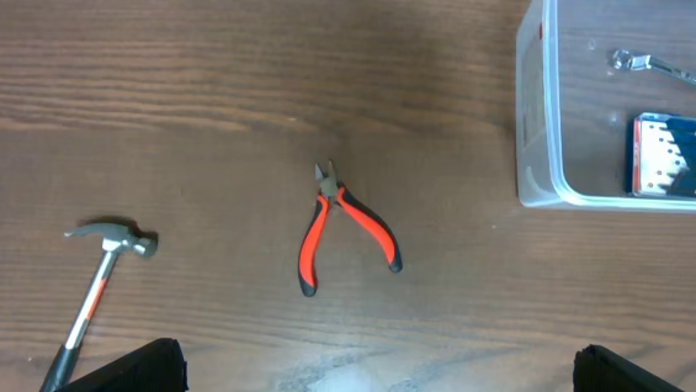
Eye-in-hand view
Operator: If the gripper is at the image centre, which way, left or right, must it move in the image to reach the container at (582, 99)?
[A] right [B] left
Robot: A
Operator: If the gripper pulled the hammer at (122, 240) sideways toward itself, which way would the hammer at (122, 240) slide, left or right, from the camera's view?
[A] right [B] left
Robot: A
Operator: Should a hand pushing the hammer at (122, 240) toward the gripper rest on its right side, camera's view?
[A] yes [B] no
Robot: B
